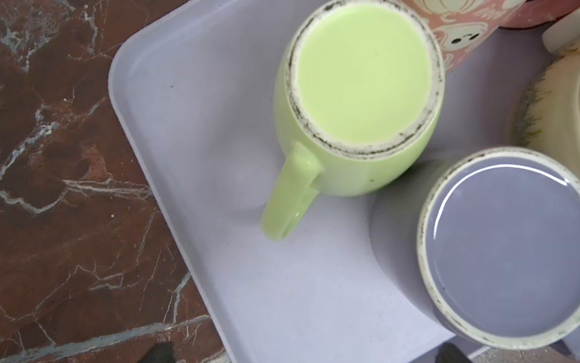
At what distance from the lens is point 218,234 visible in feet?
0.74

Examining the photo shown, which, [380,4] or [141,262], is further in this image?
[141,262]

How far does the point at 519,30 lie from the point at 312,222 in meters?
0.18

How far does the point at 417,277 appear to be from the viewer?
0.446ft

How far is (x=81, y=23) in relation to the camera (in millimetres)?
246

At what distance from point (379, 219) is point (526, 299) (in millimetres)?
82

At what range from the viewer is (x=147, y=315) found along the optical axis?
23.1 cm

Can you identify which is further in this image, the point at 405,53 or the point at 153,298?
the point at 153,298

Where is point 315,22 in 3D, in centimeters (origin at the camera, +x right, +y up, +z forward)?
(1.0, 5.5, 12.1)

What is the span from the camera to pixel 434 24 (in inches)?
5.63

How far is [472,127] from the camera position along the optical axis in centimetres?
21.2

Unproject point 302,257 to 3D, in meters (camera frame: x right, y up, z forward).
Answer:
(0.009, -0.046, 0.219)

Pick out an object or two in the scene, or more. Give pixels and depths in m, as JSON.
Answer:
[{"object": "purple mug", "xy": [511, 246], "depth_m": 0.128}]

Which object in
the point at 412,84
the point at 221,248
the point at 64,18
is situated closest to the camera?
the point at 412,84

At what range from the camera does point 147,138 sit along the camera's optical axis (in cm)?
23.2

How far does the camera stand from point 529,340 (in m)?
0.12

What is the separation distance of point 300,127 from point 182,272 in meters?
0.15

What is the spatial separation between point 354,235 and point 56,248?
20.4 cm
